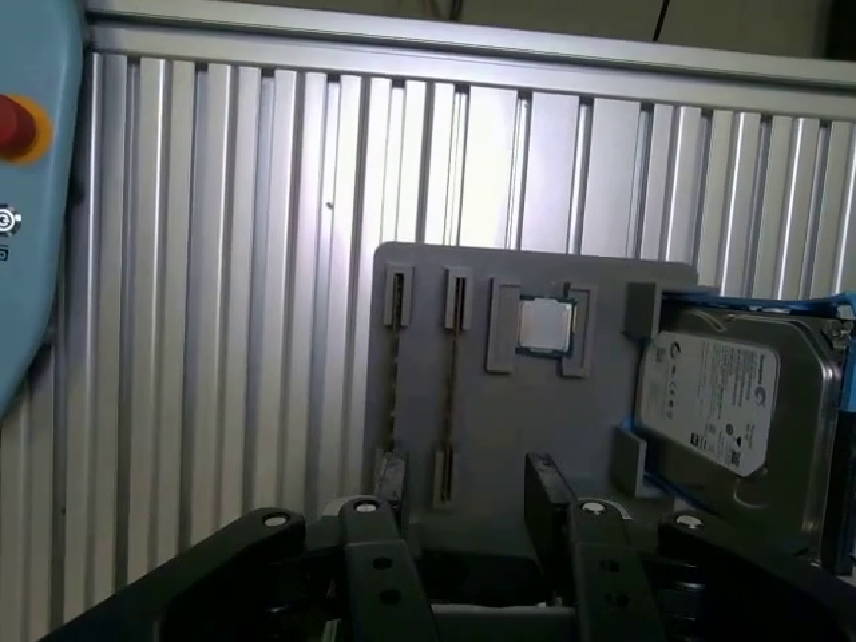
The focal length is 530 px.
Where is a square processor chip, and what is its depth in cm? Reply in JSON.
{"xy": [545, 325], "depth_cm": 32.4}
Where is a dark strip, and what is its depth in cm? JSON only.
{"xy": [451, 388], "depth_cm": 33.0}
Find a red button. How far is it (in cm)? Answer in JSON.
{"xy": [15, 127], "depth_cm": 26.9}
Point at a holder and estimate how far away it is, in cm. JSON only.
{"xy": [535, 416], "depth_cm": 33.7}
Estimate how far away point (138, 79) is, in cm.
32.1
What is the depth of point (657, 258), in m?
0.34
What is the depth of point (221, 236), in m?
0.33
